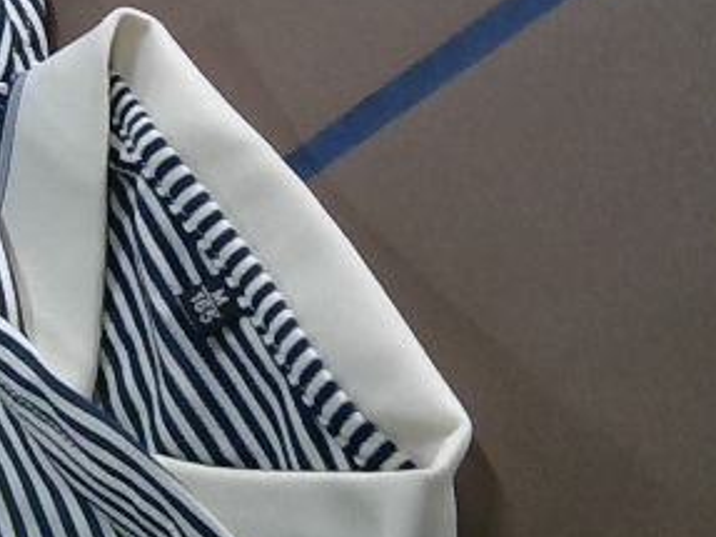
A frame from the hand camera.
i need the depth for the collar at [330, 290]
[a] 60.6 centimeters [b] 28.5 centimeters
b

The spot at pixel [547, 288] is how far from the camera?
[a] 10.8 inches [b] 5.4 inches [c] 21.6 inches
a

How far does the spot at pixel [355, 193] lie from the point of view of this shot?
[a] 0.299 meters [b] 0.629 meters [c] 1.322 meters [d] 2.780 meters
a

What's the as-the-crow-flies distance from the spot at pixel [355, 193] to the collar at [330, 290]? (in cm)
2.9 centimeters

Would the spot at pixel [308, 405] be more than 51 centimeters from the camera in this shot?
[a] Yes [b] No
b

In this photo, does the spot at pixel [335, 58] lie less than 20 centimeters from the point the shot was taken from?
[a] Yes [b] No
b

